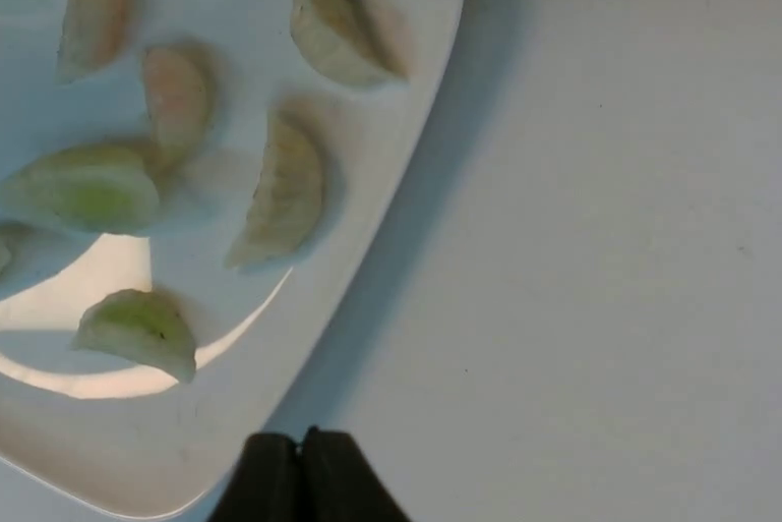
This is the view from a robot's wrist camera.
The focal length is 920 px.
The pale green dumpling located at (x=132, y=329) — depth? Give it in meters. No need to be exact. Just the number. 0.32
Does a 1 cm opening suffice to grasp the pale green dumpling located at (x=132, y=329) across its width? no
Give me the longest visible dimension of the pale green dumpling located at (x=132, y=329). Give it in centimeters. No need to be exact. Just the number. 4
